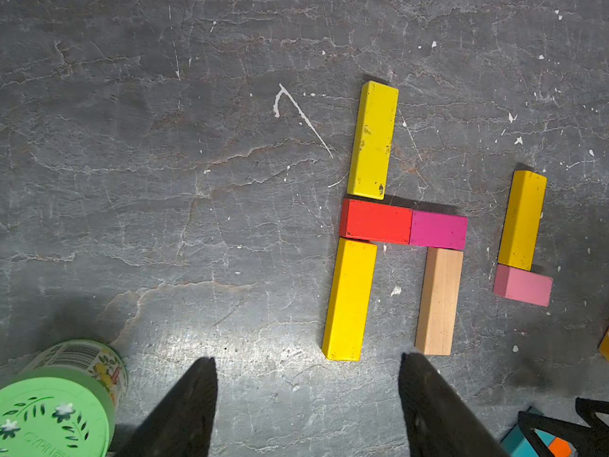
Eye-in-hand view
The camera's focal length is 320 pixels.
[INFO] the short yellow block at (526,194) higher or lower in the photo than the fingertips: higher
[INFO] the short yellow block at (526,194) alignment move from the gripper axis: right 21.4cm, down 5.0cm
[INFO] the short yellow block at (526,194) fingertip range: 31.0cm
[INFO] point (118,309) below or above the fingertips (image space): above
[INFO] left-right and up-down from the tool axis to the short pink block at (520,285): right 20.6cm, down 12.3cm
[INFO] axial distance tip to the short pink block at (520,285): 17.8cm
